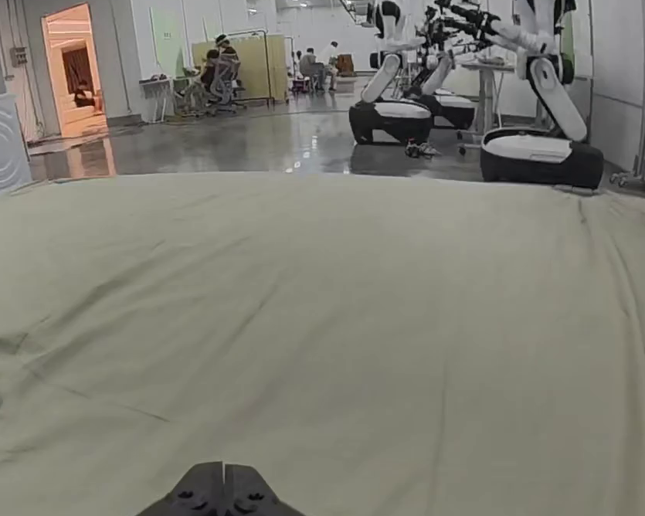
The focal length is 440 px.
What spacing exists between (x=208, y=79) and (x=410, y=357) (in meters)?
7.21

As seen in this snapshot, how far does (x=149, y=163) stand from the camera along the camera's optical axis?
13.466ft

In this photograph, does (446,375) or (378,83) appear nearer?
(446,375)

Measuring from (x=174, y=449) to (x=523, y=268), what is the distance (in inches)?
18.41

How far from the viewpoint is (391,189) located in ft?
2.88

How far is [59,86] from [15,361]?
8404mm

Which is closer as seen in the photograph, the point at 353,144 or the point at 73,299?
the point at 73,299

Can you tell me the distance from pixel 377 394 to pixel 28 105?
8596mm

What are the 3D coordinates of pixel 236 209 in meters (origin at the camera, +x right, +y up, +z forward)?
(-0.150, 0.086, 0.765)

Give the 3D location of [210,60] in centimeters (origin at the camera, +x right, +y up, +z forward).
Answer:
(-167.2, 321.9, 651.7)

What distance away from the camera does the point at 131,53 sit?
21.006 ft

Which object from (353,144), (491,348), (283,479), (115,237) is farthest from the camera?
(353,144)

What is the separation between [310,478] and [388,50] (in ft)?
12.42

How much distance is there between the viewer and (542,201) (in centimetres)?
82.8

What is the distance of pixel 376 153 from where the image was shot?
3673mm

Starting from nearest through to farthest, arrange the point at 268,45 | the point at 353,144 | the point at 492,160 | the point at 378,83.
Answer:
1. the point at 492,160
2. the point at 378,83
3. the point at 353,144
4. the point at 268,45

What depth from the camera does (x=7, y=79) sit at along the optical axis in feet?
19.49

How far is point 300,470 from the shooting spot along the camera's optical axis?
0.26 m

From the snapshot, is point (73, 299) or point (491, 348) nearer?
point (491, 348)

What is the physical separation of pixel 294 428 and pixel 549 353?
25.1 centimetres

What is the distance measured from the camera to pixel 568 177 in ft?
7.10

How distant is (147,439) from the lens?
0.910 ft

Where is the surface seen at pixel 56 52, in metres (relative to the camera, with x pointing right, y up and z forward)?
(-4.642, 3.913, 6.478)
